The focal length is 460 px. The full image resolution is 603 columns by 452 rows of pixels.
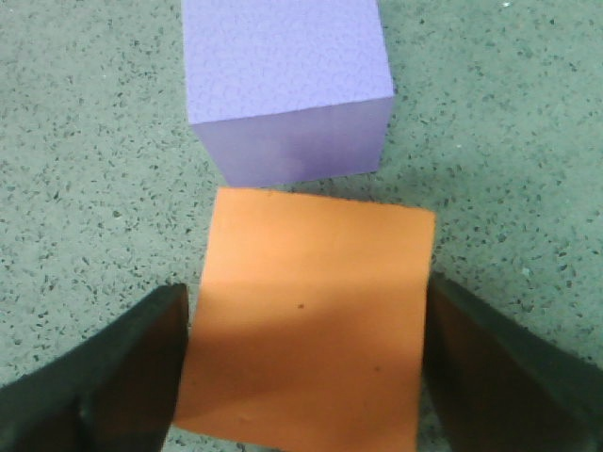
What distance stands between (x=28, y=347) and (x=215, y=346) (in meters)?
0.109

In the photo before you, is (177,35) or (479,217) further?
(177,35)

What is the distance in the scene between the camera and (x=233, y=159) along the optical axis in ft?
0.528

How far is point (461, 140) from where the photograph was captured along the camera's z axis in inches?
7.50

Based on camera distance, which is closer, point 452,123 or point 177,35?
point 452,123

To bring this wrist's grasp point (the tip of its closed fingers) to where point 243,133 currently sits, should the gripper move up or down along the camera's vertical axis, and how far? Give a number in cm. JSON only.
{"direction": "up", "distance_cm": 5.6}

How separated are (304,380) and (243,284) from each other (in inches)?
1.09

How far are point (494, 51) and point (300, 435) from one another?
174 millimetres

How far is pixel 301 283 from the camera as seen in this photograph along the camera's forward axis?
11.7 centimetres

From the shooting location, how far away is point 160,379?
0.316 feet

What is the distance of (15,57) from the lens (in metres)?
0.220

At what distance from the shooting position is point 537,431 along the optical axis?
0.209ft

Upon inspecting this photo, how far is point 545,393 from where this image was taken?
64 mm

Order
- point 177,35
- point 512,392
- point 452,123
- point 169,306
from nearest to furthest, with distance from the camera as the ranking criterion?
point 512,392
point 169,306
point 452,123
point 177,35

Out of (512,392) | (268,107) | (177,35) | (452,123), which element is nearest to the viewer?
(512,392)

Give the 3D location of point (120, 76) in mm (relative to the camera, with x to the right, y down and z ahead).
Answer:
(-83, -59, 212)

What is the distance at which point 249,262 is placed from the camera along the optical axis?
0.395 feet

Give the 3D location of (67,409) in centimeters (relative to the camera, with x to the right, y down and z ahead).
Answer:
(-3.1, 2.6, 6.1)

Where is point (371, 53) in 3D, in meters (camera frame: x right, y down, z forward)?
(0.020, -0.045, 0.136)

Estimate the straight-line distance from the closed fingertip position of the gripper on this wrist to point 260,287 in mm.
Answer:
16

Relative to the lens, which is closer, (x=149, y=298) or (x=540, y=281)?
(x=149, y=298)

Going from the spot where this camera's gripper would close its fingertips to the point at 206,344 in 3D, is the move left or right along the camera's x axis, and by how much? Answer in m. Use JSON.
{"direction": "left", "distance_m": 0.023}

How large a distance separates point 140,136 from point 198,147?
0.086 ft

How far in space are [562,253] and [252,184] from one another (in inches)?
4.72

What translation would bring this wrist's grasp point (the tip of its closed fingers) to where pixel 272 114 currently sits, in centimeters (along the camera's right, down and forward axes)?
(-0.8, -6.0, 1.8)

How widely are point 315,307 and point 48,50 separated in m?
0.189

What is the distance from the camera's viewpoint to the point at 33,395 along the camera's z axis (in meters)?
0.066
